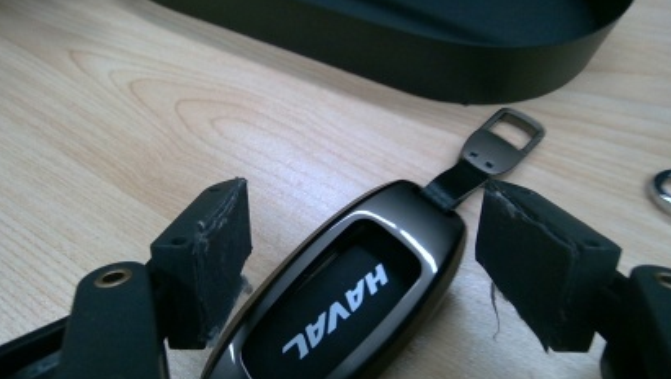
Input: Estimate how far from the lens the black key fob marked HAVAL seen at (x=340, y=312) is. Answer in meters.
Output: 0.09
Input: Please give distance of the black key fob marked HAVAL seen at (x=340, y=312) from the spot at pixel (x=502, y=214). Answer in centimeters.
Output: 5
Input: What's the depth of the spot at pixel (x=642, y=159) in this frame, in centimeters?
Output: 14
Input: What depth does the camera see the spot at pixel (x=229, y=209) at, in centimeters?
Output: 8
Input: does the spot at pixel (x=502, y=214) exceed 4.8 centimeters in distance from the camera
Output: Yep
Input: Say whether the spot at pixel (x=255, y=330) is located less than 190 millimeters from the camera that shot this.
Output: Yep
